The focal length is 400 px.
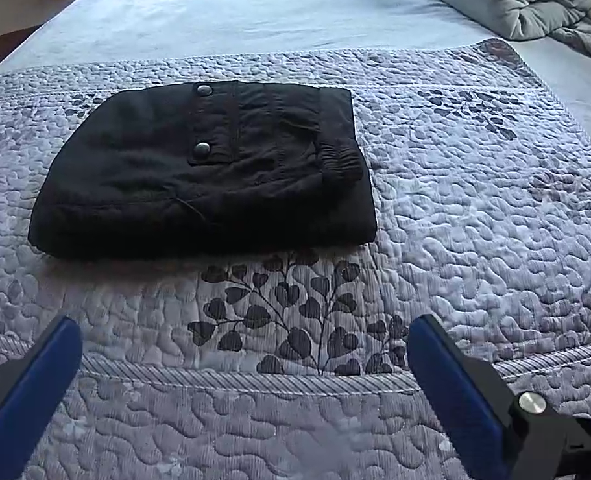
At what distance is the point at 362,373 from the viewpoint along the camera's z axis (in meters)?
0.316

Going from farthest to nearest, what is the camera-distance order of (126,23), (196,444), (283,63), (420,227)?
(126,23) > (283,63) > (420,227) > (196,444)

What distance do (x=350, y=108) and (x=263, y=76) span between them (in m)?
0.307

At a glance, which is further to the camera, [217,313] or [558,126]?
[558,126]

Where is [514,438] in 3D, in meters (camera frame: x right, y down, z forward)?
(0.048, 0.043, 0.069)

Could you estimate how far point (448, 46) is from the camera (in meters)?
0.731

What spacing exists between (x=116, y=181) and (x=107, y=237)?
5.7 centimetres

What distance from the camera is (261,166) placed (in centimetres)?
36.4

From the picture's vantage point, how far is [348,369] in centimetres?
31.7

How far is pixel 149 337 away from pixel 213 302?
2.58 inches

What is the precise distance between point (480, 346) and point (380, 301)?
0.104 m

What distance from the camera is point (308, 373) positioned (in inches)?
12.41

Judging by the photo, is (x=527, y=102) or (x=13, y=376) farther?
(x=527, y=102)

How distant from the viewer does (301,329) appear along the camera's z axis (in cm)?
33.7

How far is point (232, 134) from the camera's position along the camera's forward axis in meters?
0.390

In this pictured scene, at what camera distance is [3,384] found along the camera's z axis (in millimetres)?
72

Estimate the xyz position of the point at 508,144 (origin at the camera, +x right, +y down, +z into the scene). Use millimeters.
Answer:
(309, -128, 501)

